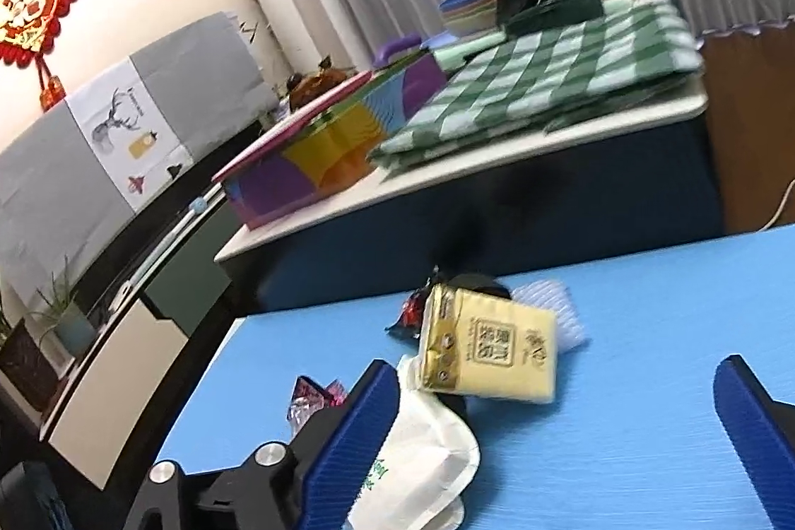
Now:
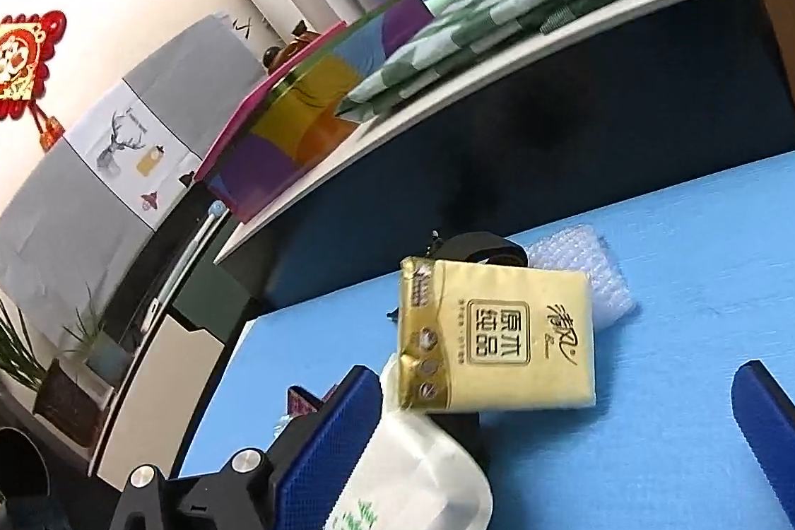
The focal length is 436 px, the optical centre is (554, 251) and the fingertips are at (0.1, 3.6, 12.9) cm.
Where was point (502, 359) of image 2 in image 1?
[495, 361]
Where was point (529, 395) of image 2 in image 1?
[510, 388]
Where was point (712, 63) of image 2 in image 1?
[662, 172]
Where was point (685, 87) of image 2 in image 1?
[641, 186]
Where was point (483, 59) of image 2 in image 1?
[494, 141]
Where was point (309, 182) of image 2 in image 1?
[329, 210]
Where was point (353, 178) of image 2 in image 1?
[372, 214]
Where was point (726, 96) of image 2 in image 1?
[670, 196]
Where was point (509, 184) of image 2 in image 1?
[495, 236]
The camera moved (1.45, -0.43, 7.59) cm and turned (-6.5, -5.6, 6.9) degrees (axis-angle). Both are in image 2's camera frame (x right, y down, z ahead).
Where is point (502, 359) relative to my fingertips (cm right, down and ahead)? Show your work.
Same point in image 1: (495, 361)
Lens distortion: small
With the camera's turn undone = (495, 361) rotated by (6.5, 5.6, -6.9) degrees = (549, 313)
Shift in x = 549 - 502 = 47 px
Pixels from centre = 549 - 554 = -5 px
Depth = (focal length * move right - pixels from centre * move ahead) / shift = (436 * 1.45 - (-5) * 7.59) / 47 = (632.2 - (-37.95)) / 47 = 670.15 / 47 = 14.3 cm
Right of the camera = (x - centre x) * depth / focal length = (502 - 554) * 14.3 / 436 = -1.7 cm
Down from the camera = (y - centre y) * depth / focal length = (359 - 251) * 14.3 / 436 = 3.5 cm
Offset = (right, down, depth) - fingertips = (-1.7, 3.5, 14.3) - (0.1, 3.6, 12.9) = (-1.8, -0.1, 1.4) cm
Between the fingers? maybe
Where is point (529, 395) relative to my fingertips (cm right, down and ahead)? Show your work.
Same point in image 1: (510, 388)
Lens distortion: small
With the camera's turn undone = (510, 388) rotated by (6.5, 5.6, -6.9) degrees = (567, 337)
Shift in y = 337 - 395 = -58 px
Pixels from centre = 337 - 251 = 86 px
Depth = (focal length * move down - pixels from centre * move ahead) / shift = (436 * (-0.43) - 86 * 7.59) / (-58) = (-187.48 - 652.74) / (-58) = -840.22 / (-58) = 14.5 cm
Right of the camera: about -0.9 cm
Down from the camera: about 5.0 cm
Offset = (right, down, depth) - fingertips = (-0.9, 5.0, 14.5) - (0.1, 3.6, 12.9) = (-1.0, 1.4, 1.6) cm
Between the fingers? maybe
